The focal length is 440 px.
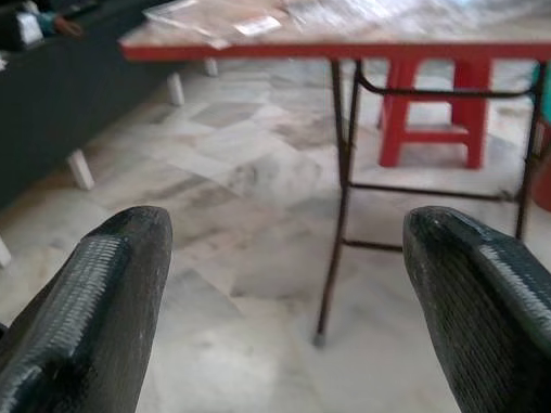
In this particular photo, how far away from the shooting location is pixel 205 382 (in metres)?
0.931

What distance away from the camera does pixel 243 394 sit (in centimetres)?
90.7

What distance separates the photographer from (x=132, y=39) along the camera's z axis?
1.696 ft

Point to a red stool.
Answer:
[474, 116]

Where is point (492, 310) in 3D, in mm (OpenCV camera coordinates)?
(32, 15, 67)

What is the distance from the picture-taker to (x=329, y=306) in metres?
0.973

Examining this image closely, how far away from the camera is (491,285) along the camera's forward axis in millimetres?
68

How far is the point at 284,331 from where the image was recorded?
1.021 metres

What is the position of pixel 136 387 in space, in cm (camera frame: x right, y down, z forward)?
(-2.5, 3.2, 7.9)

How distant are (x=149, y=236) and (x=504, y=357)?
0.061 m

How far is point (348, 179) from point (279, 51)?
59.3 centimetres

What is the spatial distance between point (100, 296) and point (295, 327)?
3.288ft

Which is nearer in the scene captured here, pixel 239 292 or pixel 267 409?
pixel 267 409

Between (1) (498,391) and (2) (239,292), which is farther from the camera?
(2) (239,292)

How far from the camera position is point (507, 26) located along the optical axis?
0.449 m

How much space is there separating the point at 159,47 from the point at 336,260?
0.650m

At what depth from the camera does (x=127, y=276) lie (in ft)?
0.222

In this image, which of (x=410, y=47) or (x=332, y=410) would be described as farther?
(x=332, y=410)
